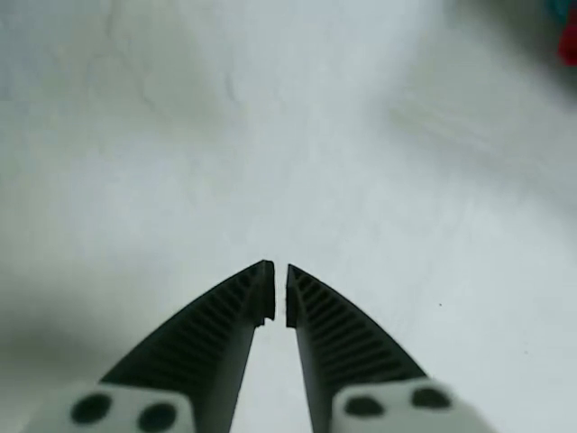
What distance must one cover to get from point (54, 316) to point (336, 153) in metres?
0.16

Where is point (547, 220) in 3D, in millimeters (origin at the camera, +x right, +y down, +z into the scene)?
(124, 2, 202)

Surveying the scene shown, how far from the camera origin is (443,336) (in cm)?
21.1

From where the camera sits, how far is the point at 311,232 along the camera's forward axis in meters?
0.20

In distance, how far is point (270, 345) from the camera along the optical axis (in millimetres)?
207

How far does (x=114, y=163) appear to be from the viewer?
0.18 m

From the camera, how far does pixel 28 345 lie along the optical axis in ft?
0.66

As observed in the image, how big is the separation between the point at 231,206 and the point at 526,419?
199 mm

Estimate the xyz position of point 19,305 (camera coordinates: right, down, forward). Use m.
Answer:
(-0.134, 0.043, 0.196)

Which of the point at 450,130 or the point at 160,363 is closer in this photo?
the point at 160,363

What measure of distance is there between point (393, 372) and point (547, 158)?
16.0cm

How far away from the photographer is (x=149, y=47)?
0.18m

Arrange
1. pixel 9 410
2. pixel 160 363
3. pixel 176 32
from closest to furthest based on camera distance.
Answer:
pixel 160 363, pixel 176 32, pixel 9 410

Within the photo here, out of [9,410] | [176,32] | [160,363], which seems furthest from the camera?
[9,410]

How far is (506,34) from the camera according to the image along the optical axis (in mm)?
183

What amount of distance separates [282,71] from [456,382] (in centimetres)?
18.1

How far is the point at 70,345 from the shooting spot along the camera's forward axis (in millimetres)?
202

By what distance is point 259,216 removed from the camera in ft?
0.64

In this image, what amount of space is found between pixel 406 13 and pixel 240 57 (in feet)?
0.25

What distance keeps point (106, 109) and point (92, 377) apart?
13.2cm

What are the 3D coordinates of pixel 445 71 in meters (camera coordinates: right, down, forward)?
(0.067, -0.066, 0.185)

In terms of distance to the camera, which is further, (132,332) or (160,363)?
(132,332)

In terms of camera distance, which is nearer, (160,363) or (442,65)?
(160,363)
